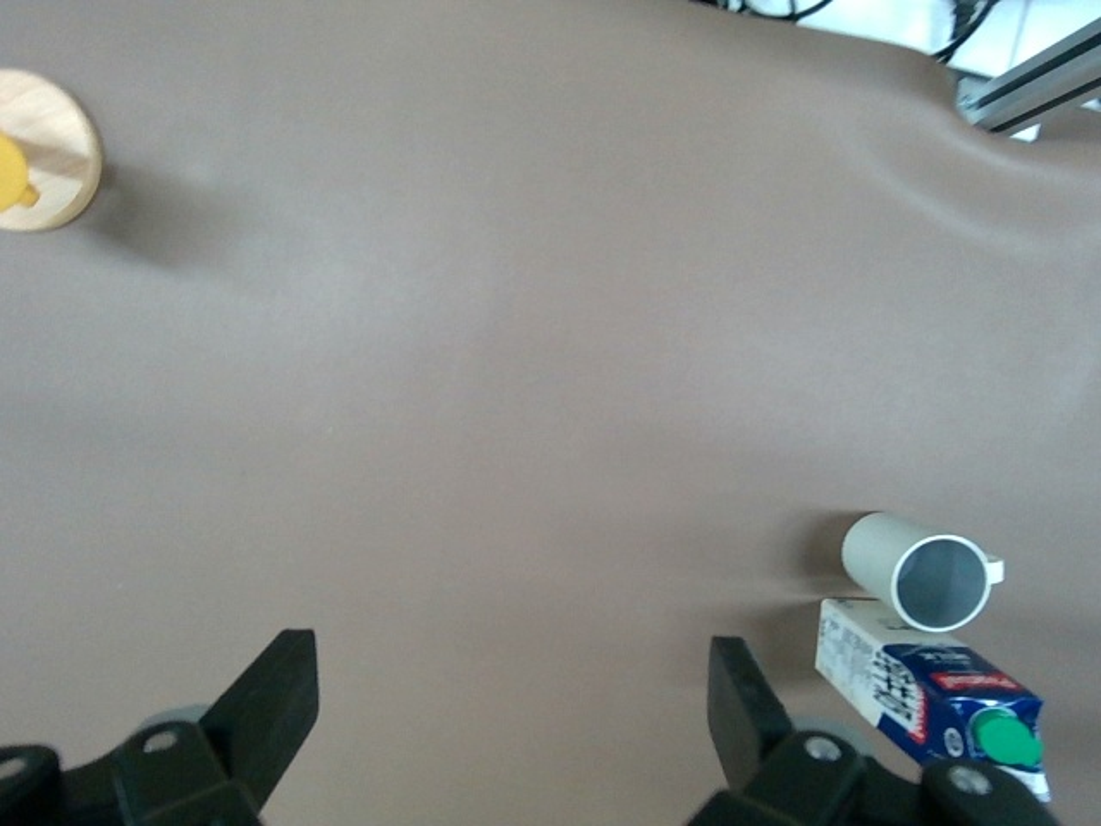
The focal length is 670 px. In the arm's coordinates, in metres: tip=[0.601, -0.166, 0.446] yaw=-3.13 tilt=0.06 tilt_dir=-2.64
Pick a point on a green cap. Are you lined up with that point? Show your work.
Green cap: pixel (1007, 740)
Going straight down, the gripper lands at: (521, 458)
Error right in the picture: about 0.323 m
Error up in the picture: about -0.176 m
Picture right, in the arm's axes = (cos(yaw), sin(yaw)) = (cos(-3.13), sin(-3.13)) = (-1.000, -0.012)
Picture up, in the arm's axes = (-sin(yaw), cos(yaw)) = (0.012, -1.000)
Move = error right * picture right + error up * picture up = 0.323 * (-1.000, -0.012) + (-0.176) * (0.012, -1.000) = (-0.325, 0.172) m
New position = tip + move = (0.601, -0.166) + (-0.325, 0.172) = (0.276, 0.006) m
Distance to move = sqrt((-0.325)^2 + 0.172^2) = 0.368 m
Lined up (within 0.02 m)? 0.368 >= 0.02, so no
